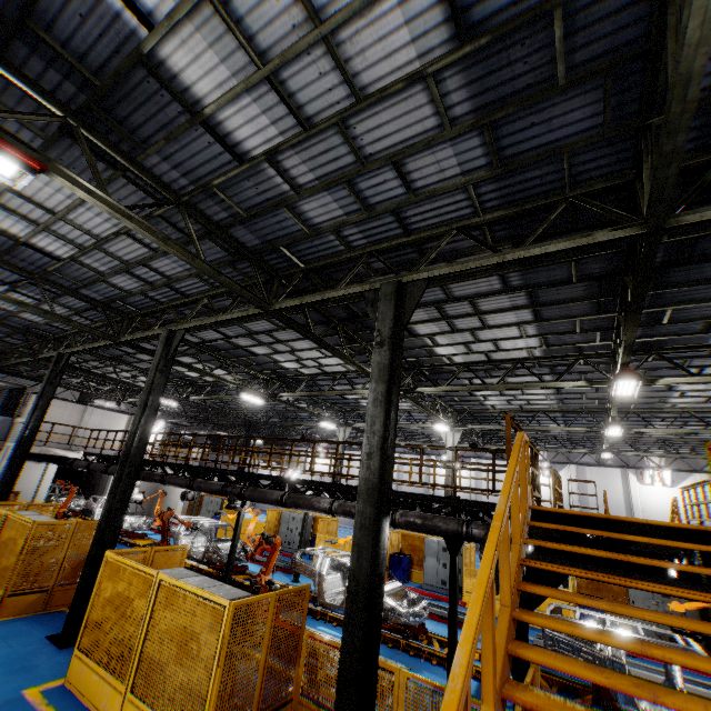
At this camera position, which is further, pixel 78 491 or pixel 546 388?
pixel 78 491

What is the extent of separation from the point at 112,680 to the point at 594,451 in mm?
26043

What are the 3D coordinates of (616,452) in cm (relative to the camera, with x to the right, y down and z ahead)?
(1651, 616, 2253)

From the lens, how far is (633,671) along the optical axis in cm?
978

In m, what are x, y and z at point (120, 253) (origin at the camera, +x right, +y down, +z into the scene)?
(-6.25, -2.70, 9.45)

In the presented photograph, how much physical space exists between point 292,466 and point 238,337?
34.5 meters

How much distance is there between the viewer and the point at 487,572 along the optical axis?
9.45 ft

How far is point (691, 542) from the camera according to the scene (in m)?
4.21

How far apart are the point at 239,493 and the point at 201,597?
23.8ft

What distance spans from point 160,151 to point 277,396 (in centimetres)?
1354

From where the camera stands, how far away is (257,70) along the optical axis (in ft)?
15.5

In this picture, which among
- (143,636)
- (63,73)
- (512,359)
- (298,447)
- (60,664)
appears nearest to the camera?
(63,73)

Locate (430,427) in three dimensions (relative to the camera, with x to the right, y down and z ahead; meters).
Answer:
(4.54, 4.33, 21.50)

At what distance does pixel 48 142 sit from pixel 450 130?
22.4 feet

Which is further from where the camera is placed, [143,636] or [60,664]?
[60,664]

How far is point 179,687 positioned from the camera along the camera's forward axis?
5.59 metres

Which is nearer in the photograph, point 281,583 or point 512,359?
point 512,359

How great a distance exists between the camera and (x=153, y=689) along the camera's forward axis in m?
5.70

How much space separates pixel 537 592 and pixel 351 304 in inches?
324

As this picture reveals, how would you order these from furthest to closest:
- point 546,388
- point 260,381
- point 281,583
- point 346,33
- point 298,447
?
point 298,447, point 260,381, point 281,583, point 546,388, point 346,33

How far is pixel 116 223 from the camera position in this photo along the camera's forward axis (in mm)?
8258

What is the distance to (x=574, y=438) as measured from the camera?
24.8 m

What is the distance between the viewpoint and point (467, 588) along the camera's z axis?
49.4ft
